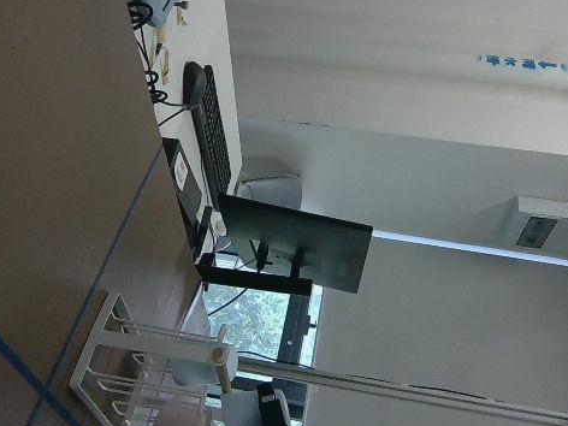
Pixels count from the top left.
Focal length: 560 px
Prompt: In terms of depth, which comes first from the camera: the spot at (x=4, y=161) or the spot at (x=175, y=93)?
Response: The closer one is the spot at (x=4, y=161).

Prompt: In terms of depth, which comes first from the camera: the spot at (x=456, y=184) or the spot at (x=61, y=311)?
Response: The closer one is the spot at (x=61, y=311).

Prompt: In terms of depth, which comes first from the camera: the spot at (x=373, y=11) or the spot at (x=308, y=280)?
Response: The closer one is the spot at (x=308, y=280).

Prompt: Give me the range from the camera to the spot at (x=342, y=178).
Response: Estimated at 273 cm.

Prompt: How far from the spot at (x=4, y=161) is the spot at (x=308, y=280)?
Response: About 89 cm apart.

